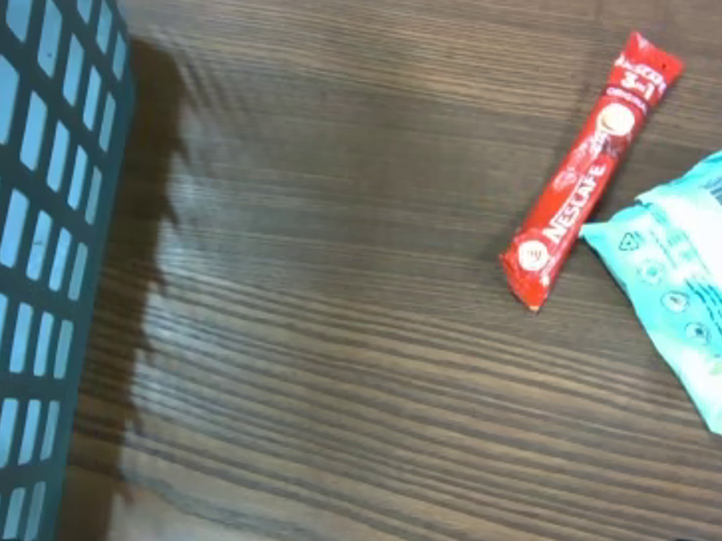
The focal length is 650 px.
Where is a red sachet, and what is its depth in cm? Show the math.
Position in the image: (647, 68)
Endpoints: (513, 291), (657, 50)
Apparent size = sqrt((657 - 513)^2 + (291 - 50)^2) = 281 px
Real size: about 14.9 cm
Distance = focal length * real size / apparent size = 650 * 14.9 / 281 = 34.5 cm
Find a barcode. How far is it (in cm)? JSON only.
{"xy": [721, 187], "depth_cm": 30.1}
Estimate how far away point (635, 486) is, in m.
0.32
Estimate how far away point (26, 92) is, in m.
0.22
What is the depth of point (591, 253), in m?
0.34
